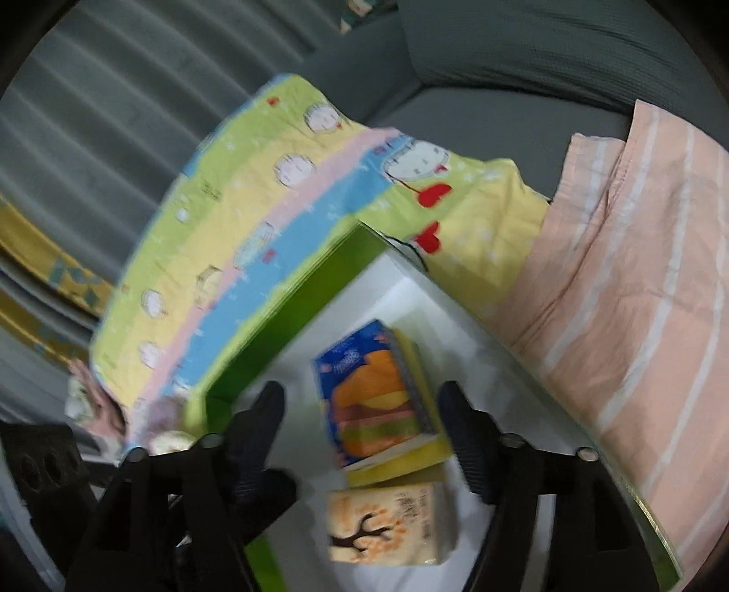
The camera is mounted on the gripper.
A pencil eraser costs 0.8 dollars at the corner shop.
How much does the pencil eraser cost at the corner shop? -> The pencil eraser costs 0.8 dollars.
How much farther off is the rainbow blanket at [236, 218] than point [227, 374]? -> ~30.3 cm
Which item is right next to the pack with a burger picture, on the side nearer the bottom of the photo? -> A cream pack with a tree print is next to it.
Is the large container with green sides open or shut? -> It is open at the top.
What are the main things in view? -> Open box, two small printed packs, cartoon-print fabric, pink striped cloth, dark grey cushioned seat, black gripper
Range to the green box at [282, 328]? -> ~21.0 cm
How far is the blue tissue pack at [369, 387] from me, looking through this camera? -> ~14.1 cm
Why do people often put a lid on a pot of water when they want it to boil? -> A lid traps heat, so the water boils faster.
